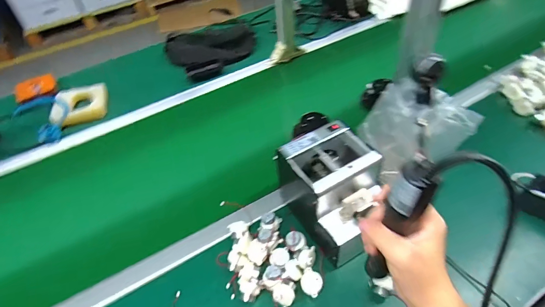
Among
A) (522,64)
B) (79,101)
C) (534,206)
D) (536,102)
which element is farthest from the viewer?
(79,101)

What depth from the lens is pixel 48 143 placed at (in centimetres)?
80.9

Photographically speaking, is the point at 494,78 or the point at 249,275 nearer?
the point at 249,275

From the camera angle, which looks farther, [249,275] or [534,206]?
[534,206]

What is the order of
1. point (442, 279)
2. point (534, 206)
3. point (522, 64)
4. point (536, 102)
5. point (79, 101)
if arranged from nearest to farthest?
point (442, 279), point (534, 206), point (536, 102), point (522, 64), point (79, 101)

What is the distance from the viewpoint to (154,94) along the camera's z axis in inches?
41.90

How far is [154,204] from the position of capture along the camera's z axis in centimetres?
96.5

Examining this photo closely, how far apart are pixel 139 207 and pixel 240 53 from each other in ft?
1.850

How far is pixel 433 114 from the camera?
558 millimetres

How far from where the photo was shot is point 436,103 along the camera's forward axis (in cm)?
56.5

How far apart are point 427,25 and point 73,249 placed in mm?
956

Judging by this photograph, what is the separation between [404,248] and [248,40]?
0.874 metres

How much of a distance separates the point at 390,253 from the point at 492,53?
181.3 centimetres

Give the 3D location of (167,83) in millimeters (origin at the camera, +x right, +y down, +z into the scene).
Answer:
(-339, -225, 1069)

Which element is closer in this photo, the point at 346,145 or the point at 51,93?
the point at 346,145

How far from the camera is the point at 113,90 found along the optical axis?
1005mm

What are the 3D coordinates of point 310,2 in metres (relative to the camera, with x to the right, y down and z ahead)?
(0.138, -0.547, 1.200)

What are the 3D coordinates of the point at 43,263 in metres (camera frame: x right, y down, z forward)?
(-0.566, 0.272, 0.817)

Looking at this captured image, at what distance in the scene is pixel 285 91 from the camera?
41.73 inches

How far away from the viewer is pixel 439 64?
22.4cm

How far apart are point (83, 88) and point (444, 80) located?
197.6cm

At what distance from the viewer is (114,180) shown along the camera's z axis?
92.7 cm

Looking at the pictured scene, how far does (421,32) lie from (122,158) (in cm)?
79.9
